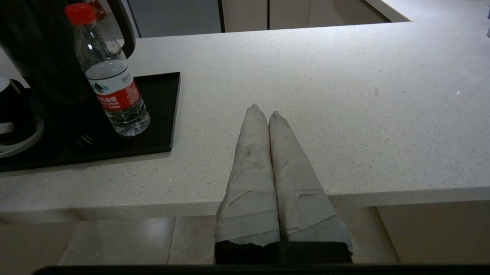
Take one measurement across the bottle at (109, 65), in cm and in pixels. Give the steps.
Actual size ~ 6.4 cm
Edges: (87, 78), (126, 57)
Size in pixels = sqrt((126 - 87)**2 + (78 - 57)**2) = 44 px
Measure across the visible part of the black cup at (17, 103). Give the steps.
Actual size ~ 11.1 cm
Edges: (17, 81), (17, 143)
Size in pixels = 143 - 81 = 62 px
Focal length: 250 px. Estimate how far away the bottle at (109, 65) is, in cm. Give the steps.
Distance from the camera = focal length * actual size / size in pixels = 250 * 6.4 / 44 = 36.4 cm
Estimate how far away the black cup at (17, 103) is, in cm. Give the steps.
Distance from the camera = focal length * actual size / size in pixels = 250 * 11.1 / 62 = 44.8 cm
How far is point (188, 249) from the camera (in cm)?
114.5
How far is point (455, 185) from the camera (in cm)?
34.8
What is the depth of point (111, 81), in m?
0.368
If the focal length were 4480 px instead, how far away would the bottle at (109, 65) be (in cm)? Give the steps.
Distance from the camera = focal length * actual size / size in pixels = 4480 * 6.4 / 44 = 651.6 cm
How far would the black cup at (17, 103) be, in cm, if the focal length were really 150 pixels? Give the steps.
Distance from the camera = focal length * actual size / size in pixels = 150 * 11.1 / 62 = 26.9 cm
